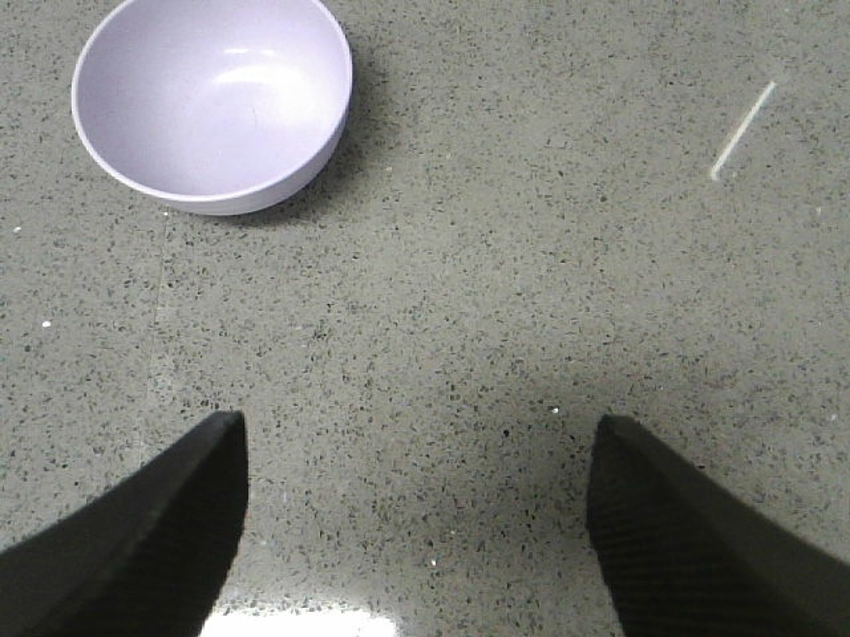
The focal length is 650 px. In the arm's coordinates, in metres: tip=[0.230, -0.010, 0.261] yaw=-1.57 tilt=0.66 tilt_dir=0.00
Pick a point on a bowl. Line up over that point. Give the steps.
Bowl: at (210, 102)
Spot straight below the gripper: (412, 480)
Error right in the picture: about -0.117 m
Error up in the picture: about 0.204 m
Picture right, in the arm's axes = (cos(yaw), sin(yaw)) = (cos(-1.57), sin(-1.57)) = (0.001, -1.000)
Picture up, in the arm's axes = (-sin(yaw), cos(yaw)) = (1.000, 0.001)
Move = error right * picture right + error up * picture up = -0.117 * (0.001, -1.000) + 0.204 * (1.000, 0.001) = (0.204, 0.117) m
Target = tip + move = (0.230, -0.010) + (0.204, 0.117) = (0.434, 0.107) m
Distance to move = sqrt(0.204^2 + 0.117^2) = 0.235 m
Lined up to begin with (within 0.02 m)? 0.235 >= 0.02, so no
